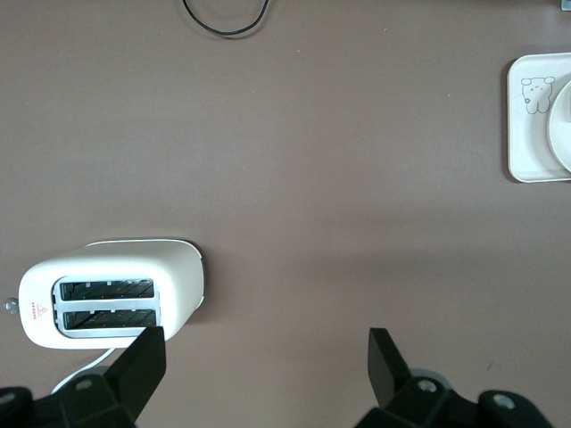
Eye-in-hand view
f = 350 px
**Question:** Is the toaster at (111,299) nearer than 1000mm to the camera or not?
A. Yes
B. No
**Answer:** A

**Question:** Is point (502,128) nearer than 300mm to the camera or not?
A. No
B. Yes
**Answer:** A

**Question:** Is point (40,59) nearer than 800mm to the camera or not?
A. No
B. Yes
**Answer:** B

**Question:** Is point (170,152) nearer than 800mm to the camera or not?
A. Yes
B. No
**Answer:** A

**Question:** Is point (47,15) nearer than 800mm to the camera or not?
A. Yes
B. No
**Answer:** A

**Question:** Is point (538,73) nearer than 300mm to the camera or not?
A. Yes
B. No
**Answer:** B

